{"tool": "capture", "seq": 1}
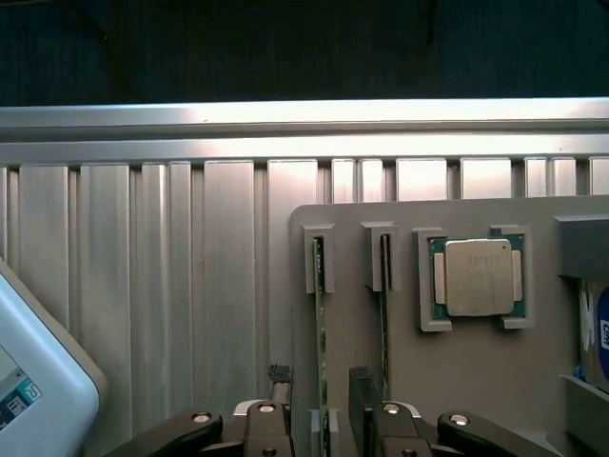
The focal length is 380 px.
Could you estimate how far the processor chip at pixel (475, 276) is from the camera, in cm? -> 20.9
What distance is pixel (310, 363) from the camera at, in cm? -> 22.8
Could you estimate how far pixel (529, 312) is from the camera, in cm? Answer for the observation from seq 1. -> 21.1
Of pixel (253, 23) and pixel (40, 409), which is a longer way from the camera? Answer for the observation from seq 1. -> pixel (253, 23)
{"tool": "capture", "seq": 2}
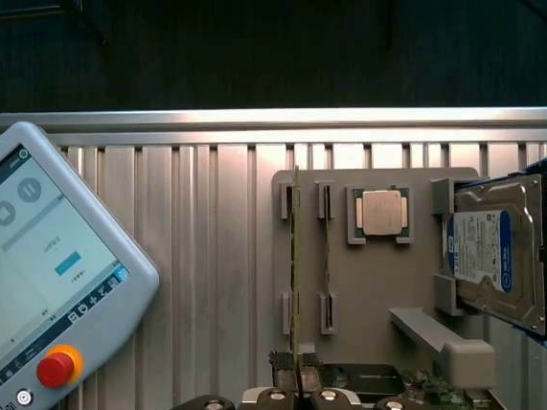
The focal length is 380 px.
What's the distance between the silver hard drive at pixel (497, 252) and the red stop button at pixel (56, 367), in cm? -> 38.1
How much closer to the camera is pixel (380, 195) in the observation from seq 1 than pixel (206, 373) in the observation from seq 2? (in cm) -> 14.7
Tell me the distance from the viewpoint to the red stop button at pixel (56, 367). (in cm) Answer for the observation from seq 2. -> 33.1
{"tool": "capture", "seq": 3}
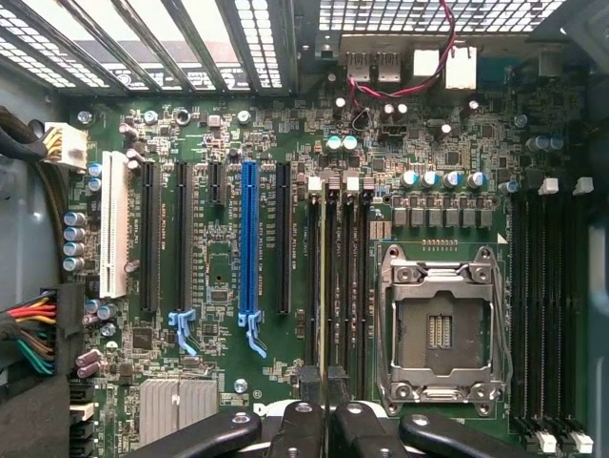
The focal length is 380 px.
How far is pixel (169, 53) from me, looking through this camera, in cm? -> 18.5
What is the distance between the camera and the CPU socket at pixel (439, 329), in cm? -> 22.7
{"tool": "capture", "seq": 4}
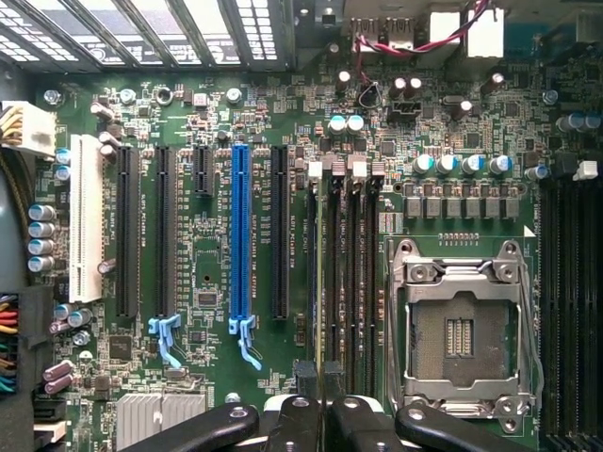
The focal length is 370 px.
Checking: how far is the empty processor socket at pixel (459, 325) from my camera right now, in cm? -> 19.6
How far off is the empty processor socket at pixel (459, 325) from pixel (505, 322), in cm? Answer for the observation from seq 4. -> 2.5
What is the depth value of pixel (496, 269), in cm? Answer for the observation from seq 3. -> 22.7
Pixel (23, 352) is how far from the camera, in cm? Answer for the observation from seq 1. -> 19.7
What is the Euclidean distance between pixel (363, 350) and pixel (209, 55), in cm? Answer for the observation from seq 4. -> 17.3
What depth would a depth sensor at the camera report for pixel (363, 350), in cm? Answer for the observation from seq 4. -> 19.7
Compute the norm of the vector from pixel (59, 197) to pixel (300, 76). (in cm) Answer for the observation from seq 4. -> 14.7
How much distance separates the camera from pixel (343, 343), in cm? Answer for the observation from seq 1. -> 22.5
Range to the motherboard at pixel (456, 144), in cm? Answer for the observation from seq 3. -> 23.1
